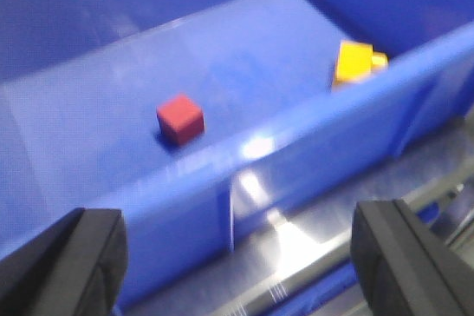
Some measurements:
**Question:** Along the camera's left-right direction, which way would the red cube near column 181, row 118 have to move to get closer to the yellow studded brick near column 357, row 62: right or left?
**Answer:** right

**Question:** Scanning this photo from top to bottom, which do you reach first, the red cube near column 181, row 118 or the yellow studded brick near column 357, row 62?
**Answer:** the yellow studded brick

**Question:** Someone behind the camera has a finger on the red cube near column 181, row 118. Should I tell them to slide it right or left to reach the yellow studded brick near column 357, row 62?
**Answer:** right

